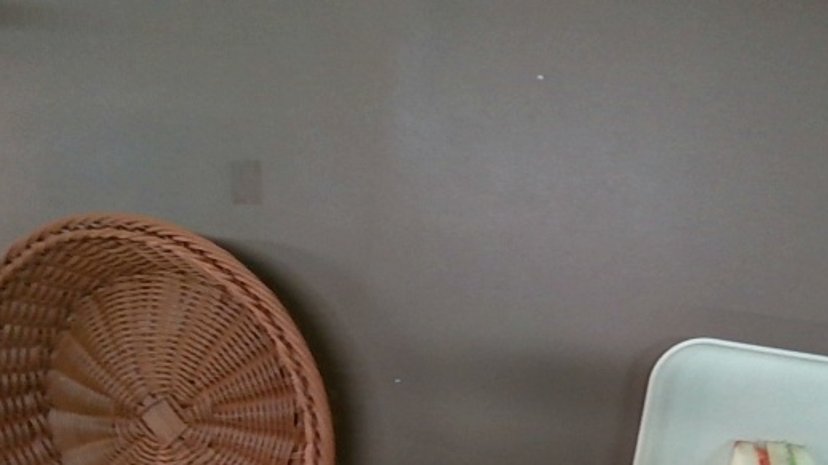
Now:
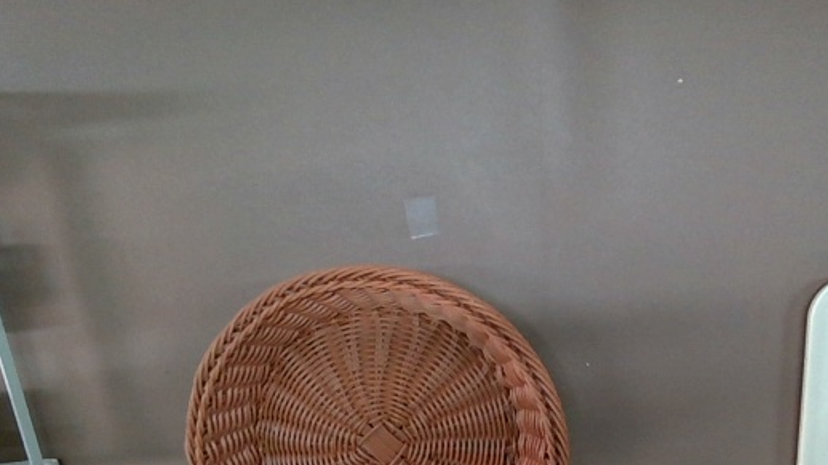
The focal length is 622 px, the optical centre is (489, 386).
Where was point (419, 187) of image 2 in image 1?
[246, 149]
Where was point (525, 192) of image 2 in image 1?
[355, 174]
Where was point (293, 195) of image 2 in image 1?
[119, 134]
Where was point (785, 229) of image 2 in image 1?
[641, 270]
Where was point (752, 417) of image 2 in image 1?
out of view
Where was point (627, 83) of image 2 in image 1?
[482, 70]
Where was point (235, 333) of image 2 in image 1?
[8, 265]
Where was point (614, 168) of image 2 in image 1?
[455, 164]
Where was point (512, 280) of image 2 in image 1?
[329, 269]
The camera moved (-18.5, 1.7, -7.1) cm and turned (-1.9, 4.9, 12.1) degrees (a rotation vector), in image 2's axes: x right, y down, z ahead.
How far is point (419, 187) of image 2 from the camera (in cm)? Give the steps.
In image 1: (246, 149)
Lens distortion: small
Corrected for the turn = (246, 149) rotated by (1.9, -4.9, -12.1) degrees = (129, 180)
Parallax in x = 129 − 419 = -290 px
Pixels from centre = 129 − 489 = -360 px
Depth = (focal length × move right − pixels from centre × move ahead) / parallax = (622 × (-18.5) − (-360) × (-7.1)) / (-290) = (-11507 − 2556) / (-290) = -14063 / (-290) = 48.5 cm
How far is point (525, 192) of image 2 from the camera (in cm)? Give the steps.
In image 1: (355, 174)
Lens distortion: small
Corrected for the turn = (355, 174) rotated by (1.9, -4.9, -12.1) degrees = (251, 185)
Parallax in x = 251 − 525 = -274 px
Pixels from centre = 251 − 489 = -238 px
Depth = (focal length × move right − pixels from centre × move ahead) / parallax = (622 × (-18.5) − (-238) × (-7.1)) / (-274) = (-11507 − 1689.8) / (-274) = -13196.8 / (-274) = 48.2 cm
